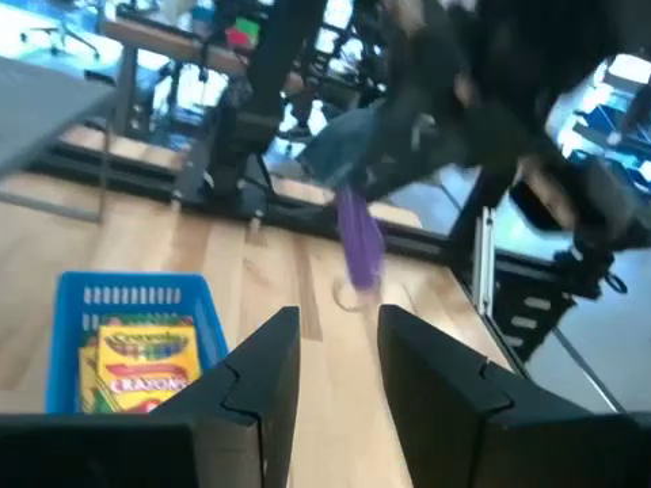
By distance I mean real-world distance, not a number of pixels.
Operator: The point at [18, 174] and the point at [566, 374]: distance?
Robot: Looks like 2.30m.
Operator: The point at [64, 56] and the point at [278, 324]: distance?
Robot: Looks like 4.13m.
Operator: The point at [547, 368] and the point at [223, 350]: distance?
Robot: Looks like 2.17m.
